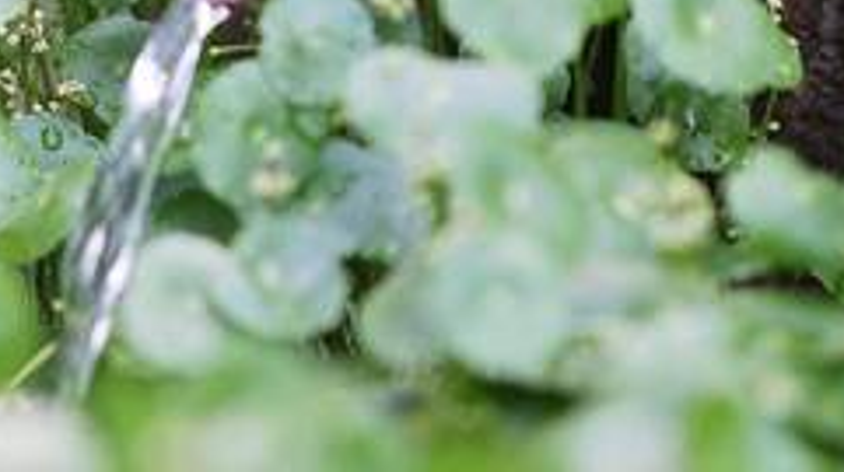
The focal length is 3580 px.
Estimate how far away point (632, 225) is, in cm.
67.4
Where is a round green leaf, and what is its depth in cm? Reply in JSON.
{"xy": [436, 106], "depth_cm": 66.9}
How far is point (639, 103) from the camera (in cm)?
77.1
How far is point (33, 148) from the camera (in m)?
0.777
